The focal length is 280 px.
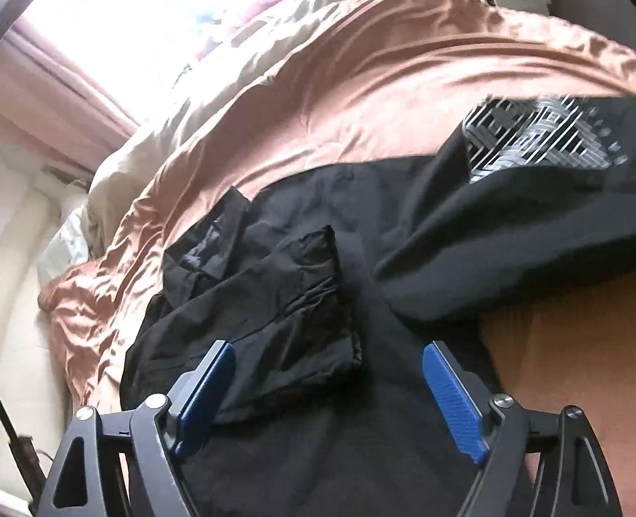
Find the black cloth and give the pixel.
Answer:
(332,417)

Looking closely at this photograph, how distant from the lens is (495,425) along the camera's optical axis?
59 millimetres

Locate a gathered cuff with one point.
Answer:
(314, 299)

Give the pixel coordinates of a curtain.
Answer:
(74, 76)

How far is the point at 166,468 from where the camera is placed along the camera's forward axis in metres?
0.045

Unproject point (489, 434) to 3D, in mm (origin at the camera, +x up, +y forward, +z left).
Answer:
(-49, 57, -47)

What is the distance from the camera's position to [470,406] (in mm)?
67

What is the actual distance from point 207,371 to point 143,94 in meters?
1.441

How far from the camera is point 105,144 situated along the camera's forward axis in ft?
3.594

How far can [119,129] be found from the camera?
1069mm

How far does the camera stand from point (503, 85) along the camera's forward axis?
19.7 cm

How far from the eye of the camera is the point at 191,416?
0.227ft

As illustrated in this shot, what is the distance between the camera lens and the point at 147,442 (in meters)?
0.051

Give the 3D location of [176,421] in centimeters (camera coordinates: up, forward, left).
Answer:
(-4.6, 6.3, 4.0)
